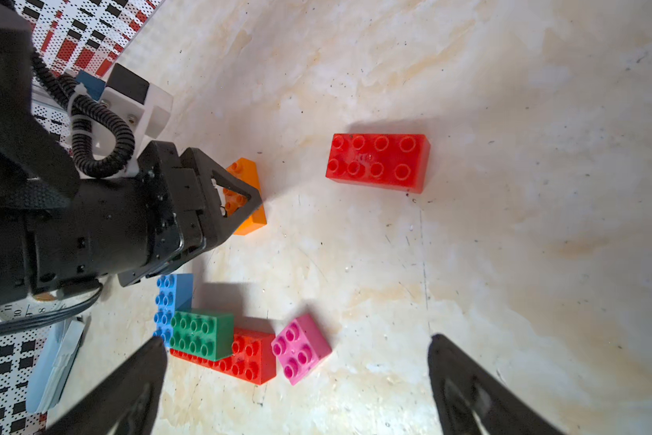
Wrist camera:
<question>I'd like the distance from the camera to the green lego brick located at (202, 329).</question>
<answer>22.8 cm</answer>
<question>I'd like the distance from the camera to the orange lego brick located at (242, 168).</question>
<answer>25.9 cm</answer>
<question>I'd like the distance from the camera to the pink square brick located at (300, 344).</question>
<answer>19.5 cm</answer>
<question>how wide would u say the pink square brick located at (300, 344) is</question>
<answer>3.7 cm</answer>
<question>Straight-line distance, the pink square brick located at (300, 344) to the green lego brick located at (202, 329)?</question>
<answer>8.9 cm</answer>
